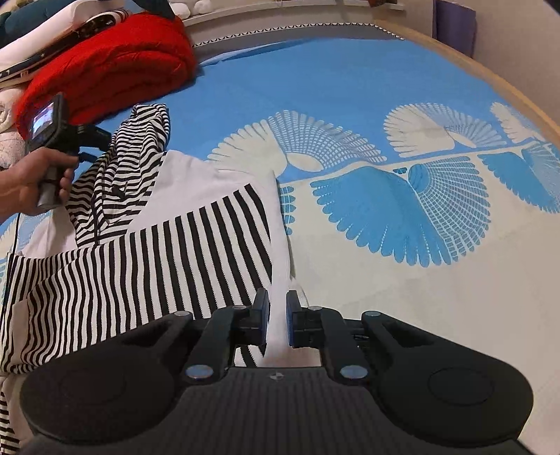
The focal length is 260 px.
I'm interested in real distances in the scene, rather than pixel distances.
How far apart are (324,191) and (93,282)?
1.043ft

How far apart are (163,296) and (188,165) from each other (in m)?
0.193

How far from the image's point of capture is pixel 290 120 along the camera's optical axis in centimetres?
41.9

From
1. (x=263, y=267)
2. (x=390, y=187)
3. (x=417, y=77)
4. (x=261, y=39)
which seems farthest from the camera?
(x=261, y=39)

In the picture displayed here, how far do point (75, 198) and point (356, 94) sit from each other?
1.889ft

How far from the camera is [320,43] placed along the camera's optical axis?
2.256 feet

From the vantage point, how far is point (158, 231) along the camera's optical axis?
11.65 inches

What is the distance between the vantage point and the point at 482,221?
0.854ft

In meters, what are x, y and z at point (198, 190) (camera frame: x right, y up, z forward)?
(-0.106, 0.058, 0.331)

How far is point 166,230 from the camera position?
0.968 feet

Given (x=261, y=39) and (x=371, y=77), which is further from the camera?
(x=261, y=39)

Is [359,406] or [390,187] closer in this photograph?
[359,406]

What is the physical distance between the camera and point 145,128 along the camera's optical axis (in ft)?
1.441

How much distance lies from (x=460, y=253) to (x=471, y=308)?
65mm

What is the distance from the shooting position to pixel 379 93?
17.88 inches

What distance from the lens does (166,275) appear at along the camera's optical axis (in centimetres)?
26.2

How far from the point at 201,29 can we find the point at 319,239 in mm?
1093

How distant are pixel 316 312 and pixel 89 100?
788 mm

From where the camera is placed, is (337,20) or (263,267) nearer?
(263,267)

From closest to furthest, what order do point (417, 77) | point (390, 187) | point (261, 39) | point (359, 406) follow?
point (359, 406), point (390, 187), point (417, 77), point (261, 39)

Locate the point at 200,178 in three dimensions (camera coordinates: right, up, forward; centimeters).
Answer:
(-10.9, 7.7, 34.3)

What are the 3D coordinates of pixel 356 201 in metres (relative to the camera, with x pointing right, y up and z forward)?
(0.093, 0.040, 0.302)

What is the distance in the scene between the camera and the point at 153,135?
0.390 m
